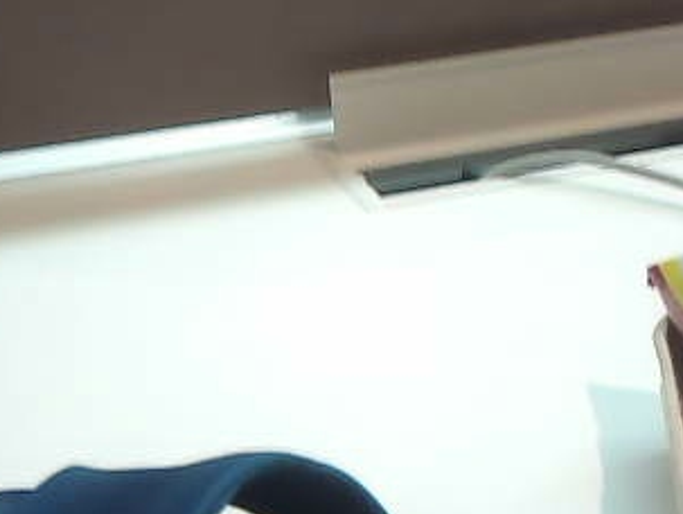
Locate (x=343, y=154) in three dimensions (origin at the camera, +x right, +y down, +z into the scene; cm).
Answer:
(0.1, -7.1, 71.1)

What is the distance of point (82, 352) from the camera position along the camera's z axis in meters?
0.477

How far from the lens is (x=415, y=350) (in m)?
0.466

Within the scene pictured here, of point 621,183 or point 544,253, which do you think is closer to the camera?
point 544,253

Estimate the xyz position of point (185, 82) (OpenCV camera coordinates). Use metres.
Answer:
(-0.105, -0.118, 0.690)

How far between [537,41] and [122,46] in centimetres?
30.0

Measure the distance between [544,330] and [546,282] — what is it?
0.049m

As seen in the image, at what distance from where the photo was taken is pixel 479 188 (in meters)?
0.643

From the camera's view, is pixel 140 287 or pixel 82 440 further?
pixel 140 287

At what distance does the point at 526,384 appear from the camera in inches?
17.17

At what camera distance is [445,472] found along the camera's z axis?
384mm

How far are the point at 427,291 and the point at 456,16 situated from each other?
285 millimetres

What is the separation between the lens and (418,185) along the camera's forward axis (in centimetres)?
65.2

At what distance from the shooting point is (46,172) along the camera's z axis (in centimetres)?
71.0

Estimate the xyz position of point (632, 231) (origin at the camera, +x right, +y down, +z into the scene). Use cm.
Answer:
(16.1, -1.4, 57.5)

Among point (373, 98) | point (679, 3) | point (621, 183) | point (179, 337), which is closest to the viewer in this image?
point (179, 337)

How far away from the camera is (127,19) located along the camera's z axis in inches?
25.96

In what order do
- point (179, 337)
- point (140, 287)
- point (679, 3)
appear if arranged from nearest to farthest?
point (179, 337) → point (140, 287) → point (679, 3)

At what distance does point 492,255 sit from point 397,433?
0.566ft

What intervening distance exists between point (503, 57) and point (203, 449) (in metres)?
0.422

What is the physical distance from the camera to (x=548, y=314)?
0.492 meters

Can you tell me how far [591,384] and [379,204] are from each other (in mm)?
228

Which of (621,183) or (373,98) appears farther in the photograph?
(373,98)
